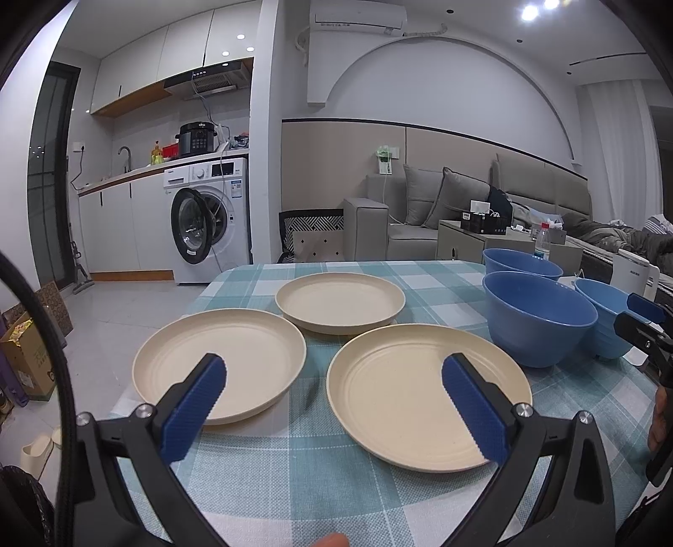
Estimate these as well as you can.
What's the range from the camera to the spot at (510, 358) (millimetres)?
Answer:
221
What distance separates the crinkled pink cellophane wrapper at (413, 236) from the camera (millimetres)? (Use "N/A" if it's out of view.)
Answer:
N/A
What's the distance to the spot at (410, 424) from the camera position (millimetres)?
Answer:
186
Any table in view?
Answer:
yep
